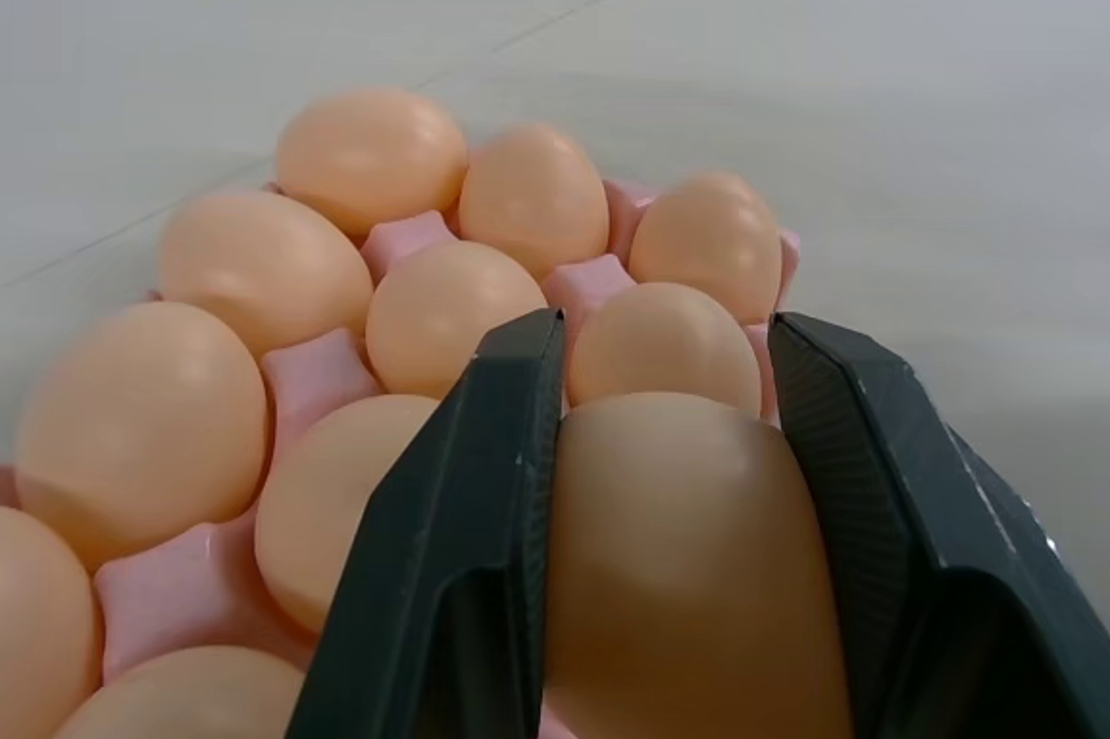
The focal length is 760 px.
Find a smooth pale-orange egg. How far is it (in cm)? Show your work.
Pixel: (370, 156)
Edge pixels: (281, 186), (461, 130)
Span in the image = sqrt((461 - 281)**2 + (186 - 130)**2) = 189 px
True span ~ 4.5 cm
Distance = focal length * true span / span in the image = 760 * 4.5 / 189 = 18.1 cm
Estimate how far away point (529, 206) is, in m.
0.181
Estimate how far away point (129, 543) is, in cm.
11.7
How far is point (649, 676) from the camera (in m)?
0.068
